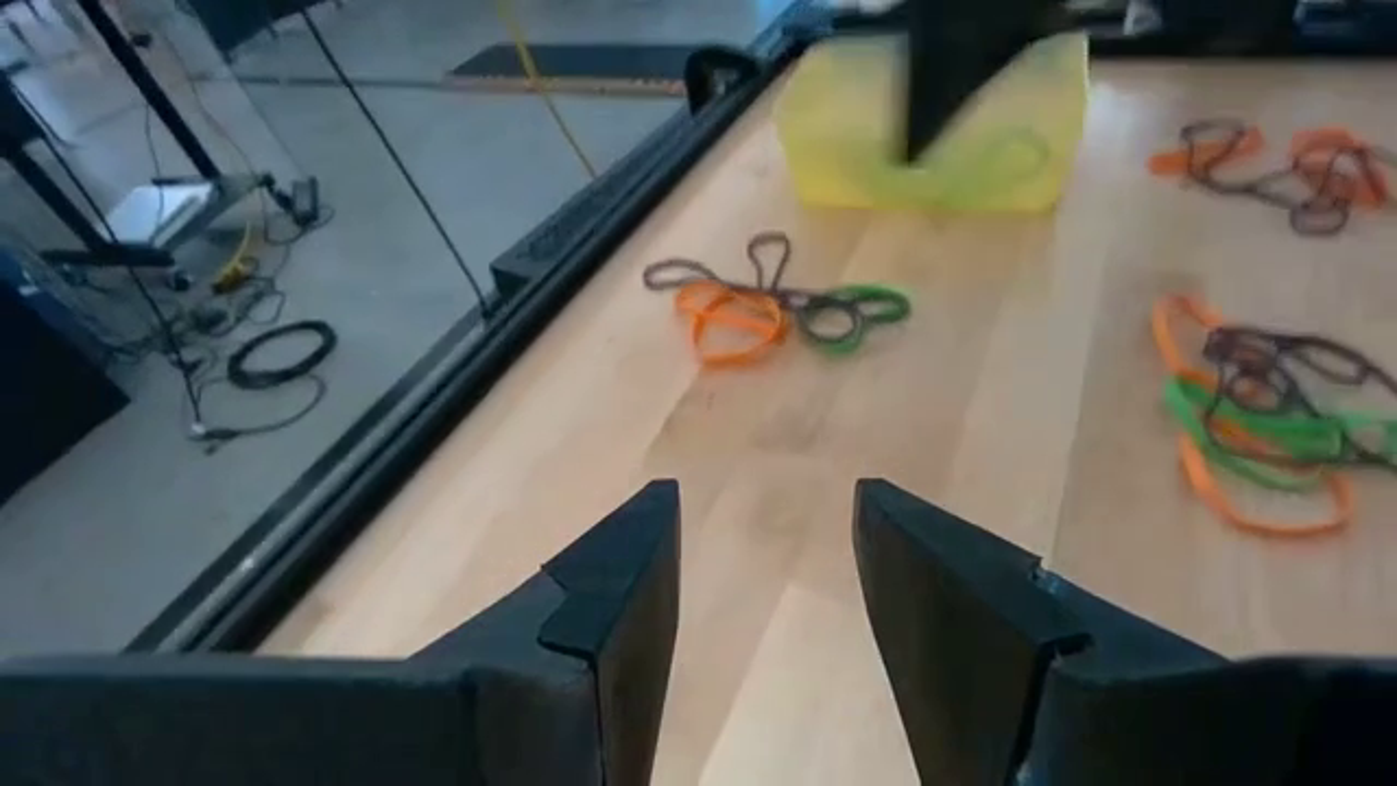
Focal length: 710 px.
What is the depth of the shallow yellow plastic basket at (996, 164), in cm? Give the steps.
Real span: about 17.8 cm
Opposite edges: (778, 122), (1083, 122)
Span in the image = 1083 - 778 = 305 px
Distance from the camera = focal length * real span / span in the image = 710 * 17.8 / 305 = 41.4 cm
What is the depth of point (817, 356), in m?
0.38
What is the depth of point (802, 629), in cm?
27.8
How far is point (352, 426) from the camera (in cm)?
174.3
